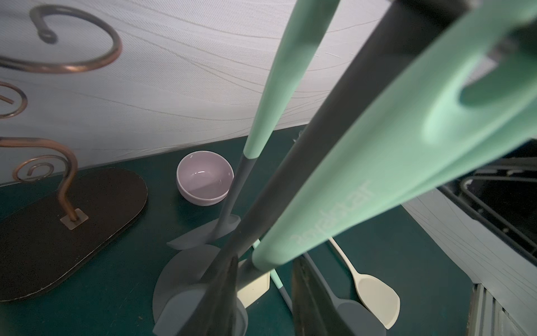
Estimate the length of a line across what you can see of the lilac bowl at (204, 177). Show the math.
Real span ≈ 11.4 cm
Opposite edges: (193, 203), (212, 152)
Span in pixels = sqrt((212 - 193)^2 + (203 - 152)^2) = 54 px
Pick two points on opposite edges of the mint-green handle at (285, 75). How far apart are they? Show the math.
Real span ≈ 1.6 cm
Opposite edges: (270, 69), (299, 82)
Span in pixels = sqrt((299 - 270)^2 + (82 - 69)^2) = 32 px
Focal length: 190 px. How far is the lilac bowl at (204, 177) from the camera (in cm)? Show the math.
Distance from the camera = focal length * real span / span in pixels = 190 * 11.4 / 54 = 40.1 cm
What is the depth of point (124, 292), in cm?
28.3
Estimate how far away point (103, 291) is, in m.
0.275
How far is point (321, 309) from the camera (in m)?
0.065
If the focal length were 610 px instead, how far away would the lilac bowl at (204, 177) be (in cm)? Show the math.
Distance from the camera = focal length * real span / span in pixels = 610 * 11.4 / 54 = 128.8 cm
